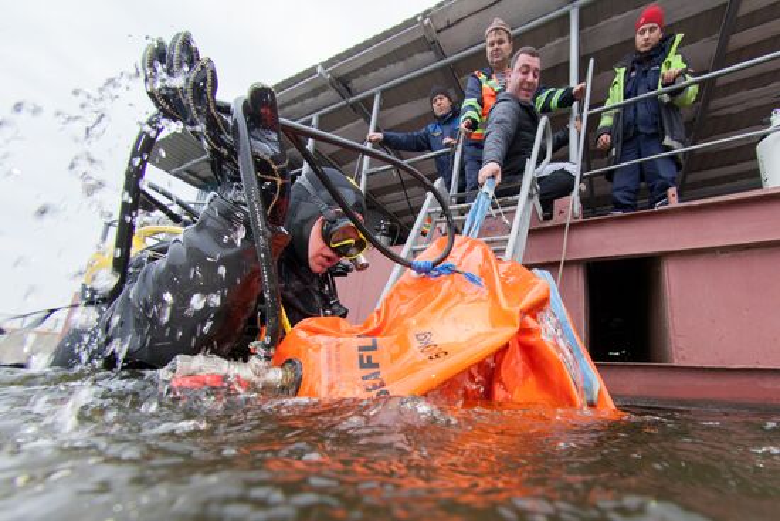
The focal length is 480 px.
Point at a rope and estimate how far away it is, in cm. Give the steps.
Location: (444, 271)
Edges: (411, 264), (481, 278)
Apparent size = √((481 − 411)² + (278 − 264)²) = 71 px
True size ≈ 21.4 cm
Distance = focal length × true size / apparent size = 480 × 21.4 / 71 = 144.7 cm
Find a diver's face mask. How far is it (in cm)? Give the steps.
Location: (343, 236)
Edges: (326, 219), (360, 254)
Apparent size = √((360 − 326)² + (254 − 219)²) = 49 px
True size ≈ 15.0 cm
Distance = focal length × true size / apparent size = 480 × 15.0 / 49 = 146.9 cm
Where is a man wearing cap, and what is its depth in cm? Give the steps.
Location: (489, 92)
Edges: (468, 199), (511, 31)
Apparent size = √((511 − 468)² + (199 − 31)²) = 173 px
True size ≈ 94.6 cm
Distance = focal length × true size / apparent size = 480 × 94.6 / 173 = 262.5 cm
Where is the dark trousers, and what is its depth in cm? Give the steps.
Location: (643, 172)
Edges: (626, 210), (658, 135)
Apparent size = √((658 − 626)² + (210 − 135)²) = 82 px
True size ≈ 42.5 cm
Distance = focal length × true size / apparent size = 480 × 42.5 / 82 = 248.8 cm
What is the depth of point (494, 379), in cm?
125.9
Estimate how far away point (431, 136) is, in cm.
341.5
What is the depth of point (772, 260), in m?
1.877
